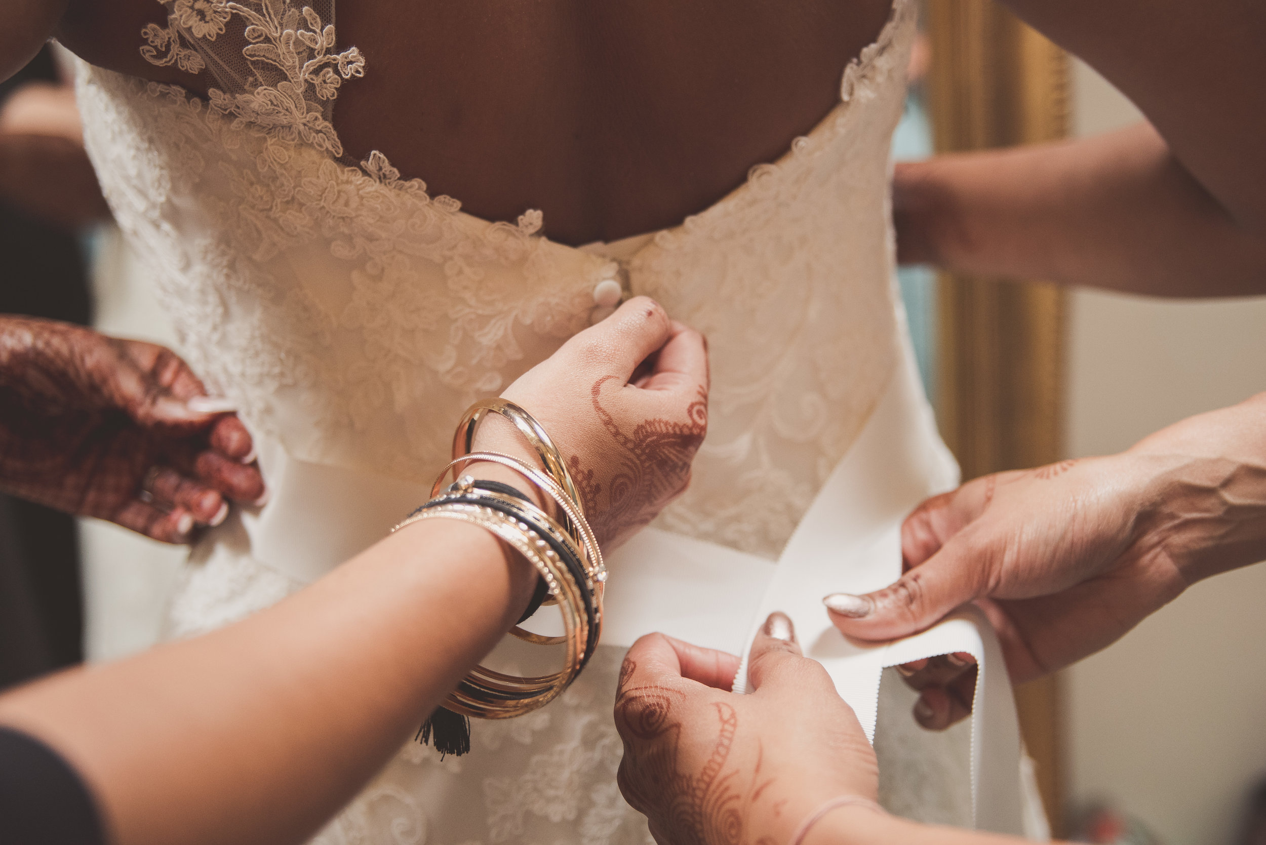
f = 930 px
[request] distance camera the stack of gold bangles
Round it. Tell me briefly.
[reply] Looks like 25 cm.
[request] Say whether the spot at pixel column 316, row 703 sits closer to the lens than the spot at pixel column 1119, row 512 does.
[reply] yes
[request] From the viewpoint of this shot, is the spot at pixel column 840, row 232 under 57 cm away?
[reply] yes
